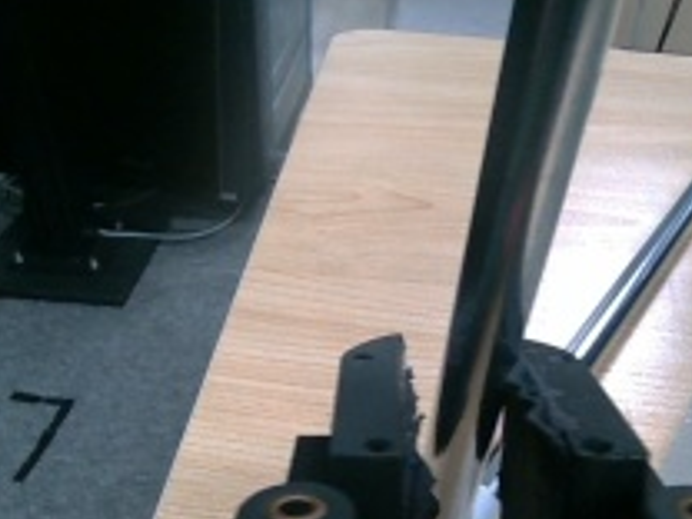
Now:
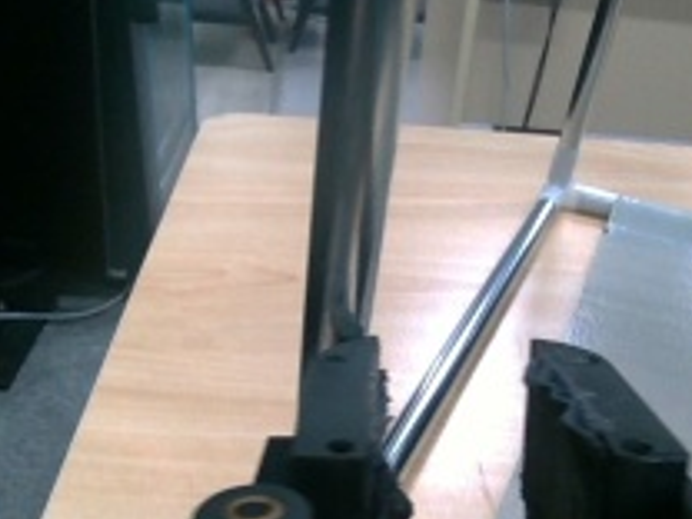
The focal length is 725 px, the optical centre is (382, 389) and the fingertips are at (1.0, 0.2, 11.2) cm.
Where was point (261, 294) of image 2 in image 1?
[395, 220]
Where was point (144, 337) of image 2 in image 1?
[279, 260]
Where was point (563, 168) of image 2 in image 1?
out of view
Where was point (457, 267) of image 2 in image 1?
[619, 203]
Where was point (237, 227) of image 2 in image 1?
[370, 150]
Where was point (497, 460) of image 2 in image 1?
[645, 409]
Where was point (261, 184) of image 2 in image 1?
[394, 105]
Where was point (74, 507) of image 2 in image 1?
[214, 429]
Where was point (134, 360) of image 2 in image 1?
[269, 283]
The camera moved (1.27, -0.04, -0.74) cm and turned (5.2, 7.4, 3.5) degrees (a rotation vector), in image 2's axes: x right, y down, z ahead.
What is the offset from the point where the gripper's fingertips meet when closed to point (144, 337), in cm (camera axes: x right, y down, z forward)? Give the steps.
Same point in image 1: (279, 260)
Lens distortion: small
Without the rotation = (279, 260) rotated by (-5.2, -7.4, -3.5) degrees = (177, 334)
Parallax in x = 177 - 144 = 33 px
Pixels from centre = 177 - 382 = -205 px
Depth = (focal length · move right - pixels from centre · move ahead) / parallax = (725 · 1.27 - (-205) · (-0.74)) / 33 = (920.75 - 151.7) / 33 = 769.05 / 33 = 23.3 cm
Right of the camera = (x - centre x) · depth / focal length = (144 - 382) · 23.3 / 725 = -7.6 cm
Down from the camera = (y - centre y) · depth / focal length = (337 - 389) · 23.3 / 725 = -1.7 cm
Offset = (right, down, depth) - fingertips = (-7.6, -1.7, 23.3) - (1.0, 0.2, 11.2) = (-8.6, -1.9, 12.1) cm
Is that point where the fingertips would close? no
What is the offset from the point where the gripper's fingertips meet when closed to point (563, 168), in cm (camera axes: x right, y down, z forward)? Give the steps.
Same point in image 1: out of view, so can't triangulate
Estimated depth ≈ 34.6 cm
Right of the camera = (x - centre x) · depth / focal length = (563 - 382) · 34.6 / 725 = 8.6 cm
Down from the camera = (y - centre y) · depth / focal length = (168 - 389) · 34.6 / 725 = -10.5 cm
Offset = (right, down, depth) - fingertips = (8.6, -10.5, 34.6) - (1.0, 0.2, 11.2) = (7.6, -10.7, 23.4) cm
Is that point where the fingertips would close? no
